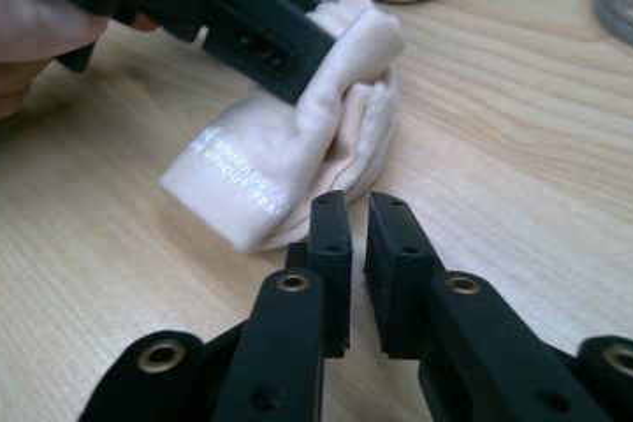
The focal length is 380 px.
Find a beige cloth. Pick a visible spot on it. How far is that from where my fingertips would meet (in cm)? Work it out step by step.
Where the fingertips would meet: at (354, 233), depth: about 11.2 cm
Beige cloth: at (280, 153), depth: about 10.0 cm
Forward = object depth - fingertip depth = 10.0 - 11.2 = -1.2 cm
Right of the fingertips: about -2.0 cm
Down from the fingertips: about -2.1 cm
Straight-line distance = sqrt(forward^2 + right^2 + down^2) = sqrt((-1.2)^2 + (-2.0)^2 + (-2.1)^2) = 3.1 cm
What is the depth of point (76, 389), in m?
0.105
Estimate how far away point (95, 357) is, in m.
0.109
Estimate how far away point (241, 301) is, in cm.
11.2
